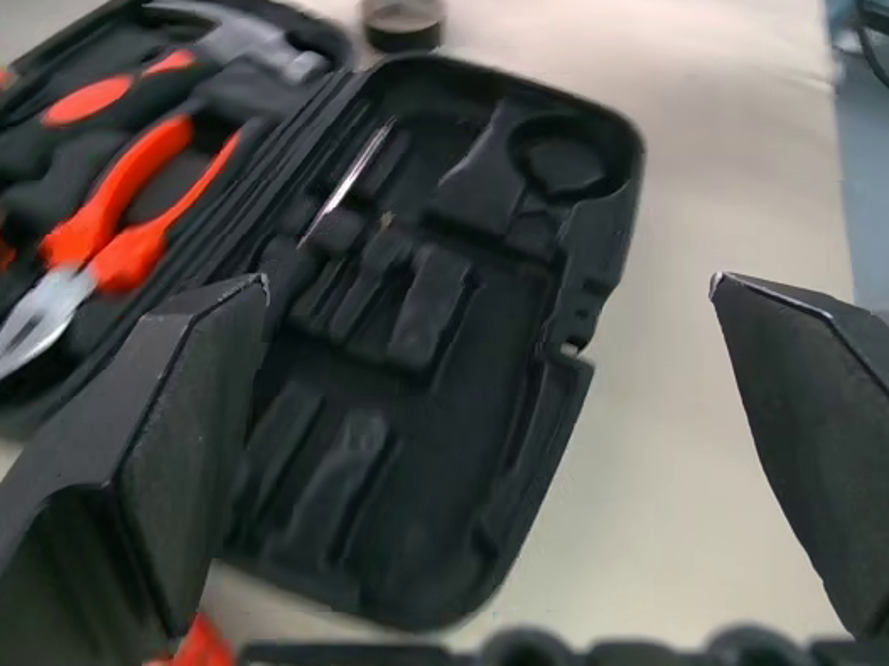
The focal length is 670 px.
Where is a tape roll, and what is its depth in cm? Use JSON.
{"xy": [404, 16], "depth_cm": 38.5}
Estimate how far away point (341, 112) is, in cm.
30.2
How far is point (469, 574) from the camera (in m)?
0.193
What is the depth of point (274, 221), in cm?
26.7
